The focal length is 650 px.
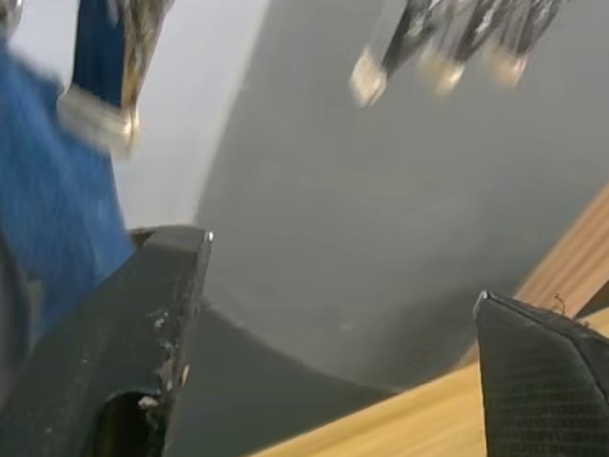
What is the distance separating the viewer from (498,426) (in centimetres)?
8.9

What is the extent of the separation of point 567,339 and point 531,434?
0.042 feet

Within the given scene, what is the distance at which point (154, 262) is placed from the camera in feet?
0.265

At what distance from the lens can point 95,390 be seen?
62 mm

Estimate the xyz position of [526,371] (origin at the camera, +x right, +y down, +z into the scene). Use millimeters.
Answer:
(29, 19, 85)

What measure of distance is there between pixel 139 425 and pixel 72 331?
1.3 cm

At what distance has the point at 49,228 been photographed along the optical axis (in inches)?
5.37

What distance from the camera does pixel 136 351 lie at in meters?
0.065

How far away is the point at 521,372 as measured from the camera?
3.38 inches

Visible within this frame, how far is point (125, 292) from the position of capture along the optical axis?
7.3 cm

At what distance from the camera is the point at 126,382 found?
0.204 feet

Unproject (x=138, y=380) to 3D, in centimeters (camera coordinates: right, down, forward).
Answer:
(-1.6, 1.5, 6.2)

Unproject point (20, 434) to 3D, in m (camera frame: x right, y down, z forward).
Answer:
(-0.026, 0.019, 0.059)

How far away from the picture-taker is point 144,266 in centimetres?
7.9
